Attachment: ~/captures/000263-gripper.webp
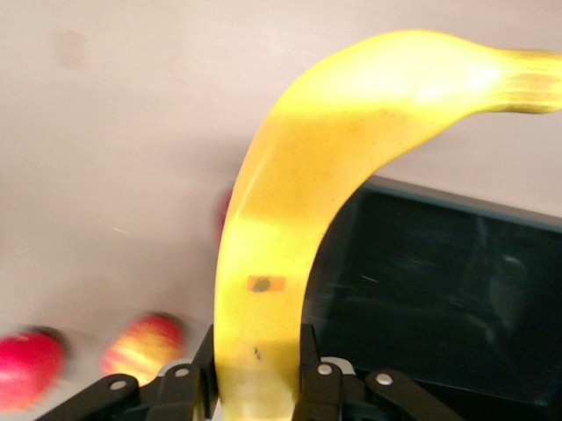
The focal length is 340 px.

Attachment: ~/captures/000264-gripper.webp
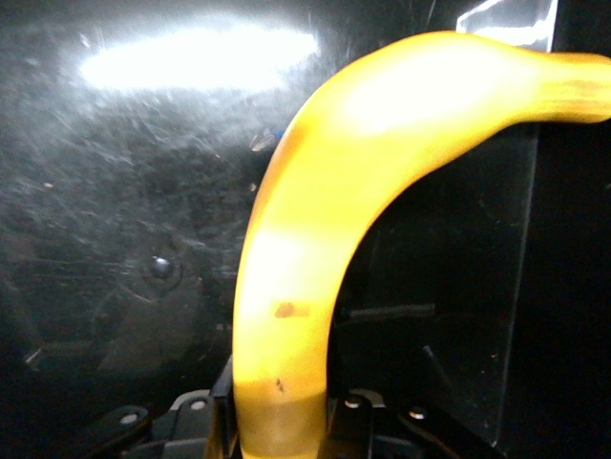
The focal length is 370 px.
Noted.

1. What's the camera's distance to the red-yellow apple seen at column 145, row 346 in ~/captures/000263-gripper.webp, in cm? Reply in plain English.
It's about 32.8 cm away.
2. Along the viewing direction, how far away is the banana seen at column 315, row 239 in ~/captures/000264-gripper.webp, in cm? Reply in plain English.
Its depth is about 10.0 cm.
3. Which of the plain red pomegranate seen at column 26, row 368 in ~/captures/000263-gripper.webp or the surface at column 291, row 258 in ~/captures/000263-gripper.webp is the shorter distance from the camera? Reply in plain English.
I'd say the surface at column 291, row 258 in ~/captures/000263-gripper.webp.
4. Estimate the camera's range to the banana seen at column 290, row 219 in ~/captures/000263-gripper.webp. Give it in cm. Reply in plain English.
Depth: 10.5 cm.
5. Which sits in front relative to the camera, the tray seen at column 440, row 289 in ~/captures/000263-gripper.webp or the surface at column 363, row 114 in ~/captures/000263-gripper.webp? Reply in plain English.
The nearer one is the surface at column 363, row 114 in ~/captures/000263-gripper.webp.
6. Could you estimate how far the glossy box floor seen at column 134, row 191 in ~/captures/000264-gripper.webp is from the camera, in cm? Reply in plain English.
The camera is 14.1 cm from the glossy box floor seen at column 134, row 191 in ~/captures/000264-gripper.webp.
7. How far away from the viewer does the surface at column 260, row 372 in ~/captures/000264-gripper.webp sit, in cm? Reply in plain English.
That's 11.1 cm.
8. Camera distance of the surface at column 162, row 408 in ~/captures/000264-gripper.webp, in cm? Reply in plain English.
About 17.2 cm.
